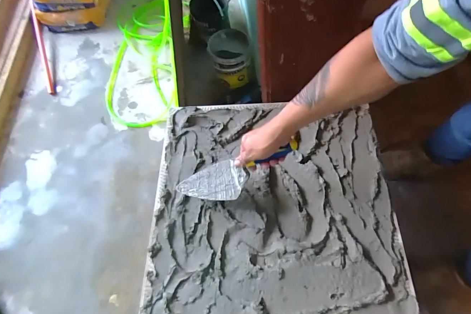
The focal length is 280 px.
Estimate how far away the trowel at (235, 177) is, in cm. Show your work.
Opposite edges: (176, 187), (297, 148)
Real size ≈ 28.3 cm
Size in the image = √((297 − 176)² + (187 − 148)²) = 127 px
Depth = focal length × real size ÷ size in the image = 280 × 28.3 ÷ 127 = 62.4 cm
